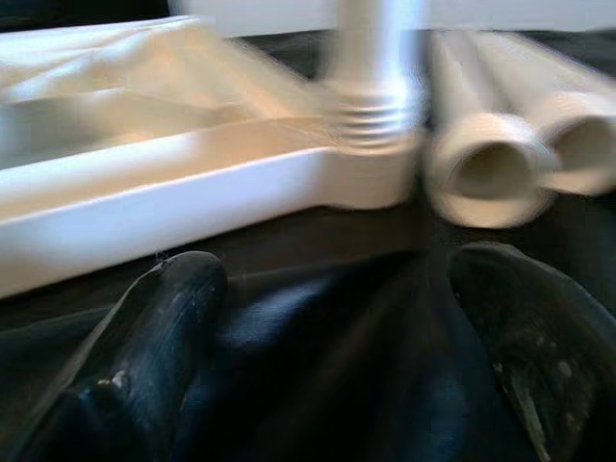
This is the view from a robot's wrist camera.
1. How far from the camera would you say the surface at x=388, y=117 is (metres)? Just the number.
0.169
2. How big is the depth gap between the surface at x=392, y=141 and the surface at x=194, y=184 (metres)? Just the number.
0.024
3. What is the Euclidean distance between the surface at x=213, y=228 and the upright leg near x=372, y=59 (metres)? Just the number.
0.098
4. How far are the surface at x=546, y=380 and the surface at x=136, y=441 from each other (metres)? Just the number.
0.067
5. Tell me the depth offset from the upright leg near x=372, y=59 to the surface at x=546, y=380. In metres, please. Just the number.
-0.097
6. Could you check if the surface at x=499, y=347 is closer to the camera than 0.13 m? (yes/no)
Yes
